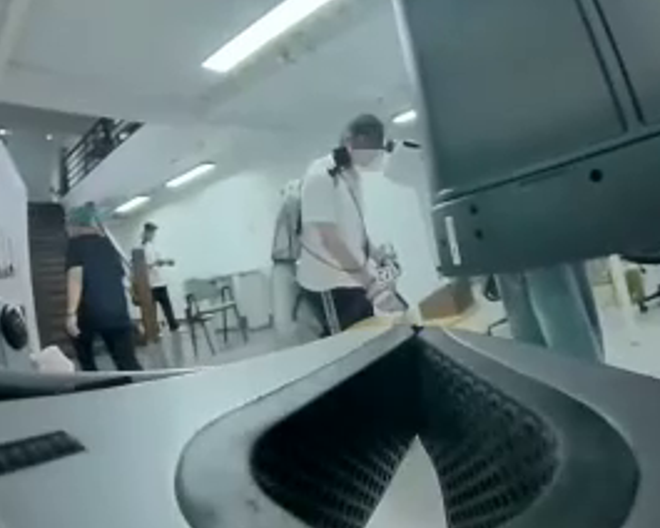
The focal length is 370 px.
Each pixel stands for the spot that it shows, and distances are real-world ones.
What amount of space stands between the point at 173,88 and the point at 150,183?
2176 mm

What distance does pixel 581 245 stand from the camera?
0.32 meters

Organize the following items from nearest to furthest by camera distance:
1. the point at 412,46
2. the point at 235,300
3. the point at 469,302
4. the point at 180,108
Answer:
the point at 412,46 → the point at 469,302 → the point at 180,108 → the point at 235,300

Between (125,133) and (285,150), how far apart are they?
2109 mm

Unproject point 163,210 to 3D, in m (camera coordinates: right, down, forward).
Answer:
(-2.218, -0.618, 5.022)

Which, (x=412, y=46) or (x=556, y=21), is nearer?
(x=556, y=21)

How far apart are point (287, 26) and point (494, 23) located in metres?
2.09

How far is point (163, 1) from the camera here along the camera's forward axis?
2126 mm

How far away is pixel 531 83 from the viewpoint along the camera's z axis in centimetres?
35.2

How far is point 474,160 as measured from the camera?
1.433 ft

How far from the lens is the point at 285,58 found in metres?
2.69

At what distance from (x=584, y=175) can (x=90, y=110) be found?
3.86 m

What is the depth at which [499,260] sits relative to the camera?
0.40 metres

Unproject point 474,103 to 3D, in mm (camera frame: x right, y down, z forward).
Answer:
(180, -199, 421)

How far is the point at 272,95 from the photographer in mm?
3756

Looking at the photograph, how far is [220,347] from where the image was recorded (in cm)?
428.1

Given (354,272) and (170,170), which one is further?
(170,170)

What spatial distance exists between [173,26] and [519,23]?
2.89m

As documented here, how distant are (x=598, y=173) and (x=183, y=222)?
5.14 metres

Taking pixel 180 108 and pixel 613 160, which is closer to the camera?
pixel 613 160

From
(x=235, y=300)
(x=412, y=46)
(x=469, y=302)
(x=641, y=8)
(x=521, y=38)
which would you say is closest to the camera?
(x=641, y=8)

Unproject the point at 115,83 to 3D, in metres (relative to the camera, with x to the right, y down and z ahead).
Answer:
(-2.034, -1.483, 3.093)

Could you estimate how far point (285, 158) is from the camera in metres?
4.71
